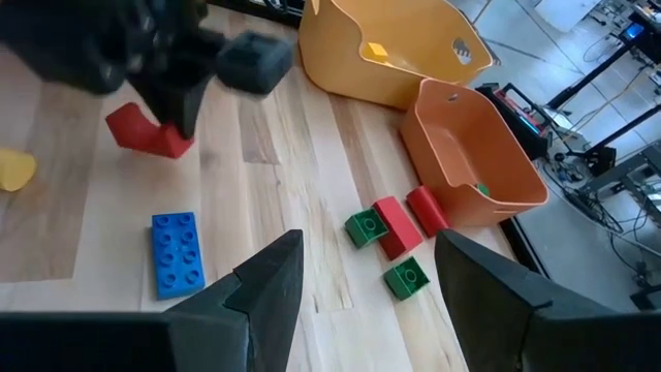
To grasp the green brick at (405, 277), what opening width is needed?
[A] 7.8 centimetres
[B] 3.8 centimetres

[B] 3.8 centimetres

Can you tell how far the green brick at (405, 277) is from the camera?
[A] 55.2 centimetres
[B] 33.3 centimetres

[B] 33.3 centimetres

What distance separates the bin at (469, 158) from the camera?
[A] 52.9 centimetres
[B] 88.7 centimetres

[A] 52.9 centimetres

